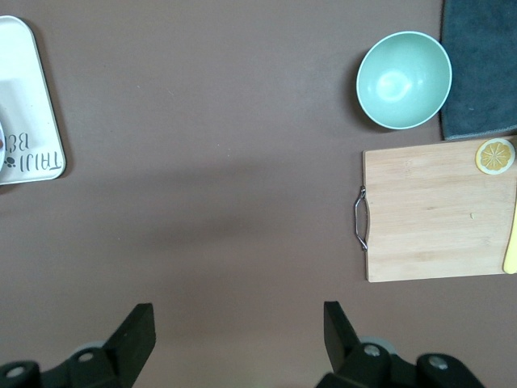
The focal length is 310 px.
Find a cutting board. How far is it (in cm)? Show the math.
Position in the image: (440, 217)
Edge pixels: (436, 144), (445, 276)
Size in pixels = √((445 - 436)² + (276 - 144)²) = 132 px
Physical size ≈ 23.4 cm
Distance from the camera = focal length × physical size / size in pixels = 310 × 23.4 / 132 = 55.0 cm
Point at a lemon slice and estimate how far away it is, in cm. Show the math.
Position in the image: (496, 153)
Edge pixels: (495, 138), (495, 174)
Size in pixels = 174 - 138 = 36 px
Physical size ≈ 5.7 cm
Distance from the camera = focal length × physical size / size in pixels = 310 × 5.7 / 36 = 49.1 cm
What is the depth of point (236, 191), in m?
0.549
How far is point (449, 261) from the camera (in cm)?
54.1
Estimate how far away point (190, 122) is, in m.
0.527
